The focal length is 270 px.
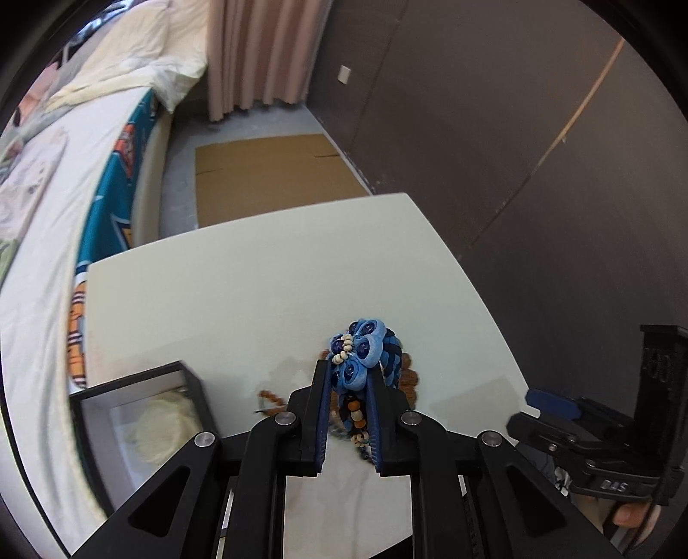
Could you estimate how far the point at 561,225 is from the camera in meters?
0.425

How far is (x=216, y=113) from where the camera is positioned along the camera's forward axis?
0.970 metres

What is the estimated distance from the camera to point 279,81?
1.108m

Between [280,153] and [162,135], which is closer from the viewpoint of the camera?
[162,135]

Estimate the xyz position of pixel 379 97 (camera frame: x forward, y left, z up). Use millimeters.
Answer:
(812, -132, 791)

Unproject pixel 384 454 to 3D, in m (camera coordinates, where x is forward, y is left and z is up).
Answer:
(0.067, -0.011, -0.045)

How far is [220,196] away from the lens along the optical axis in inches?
33.98

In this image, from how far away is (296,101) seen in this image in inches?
50.26

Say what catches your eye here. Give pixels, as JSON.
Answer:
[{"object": "blue bracelet", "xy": [366, 348]}]

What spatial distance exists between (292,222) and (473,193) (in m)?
0.571

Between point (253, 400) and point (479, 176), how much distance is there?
716mm

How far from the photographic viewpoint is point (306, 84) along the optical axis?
1211 mm

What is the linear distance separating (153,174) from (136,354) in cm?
68.4

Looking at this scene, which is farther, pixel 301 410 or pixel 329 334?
pixel 329 334

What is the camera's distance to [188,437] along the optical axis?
5.34 inches

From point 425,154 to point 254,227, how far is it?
2.294 feet

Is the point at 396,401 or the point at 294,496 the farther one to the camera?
the point at 294,496

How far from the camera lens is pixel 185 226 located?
76.6 cm
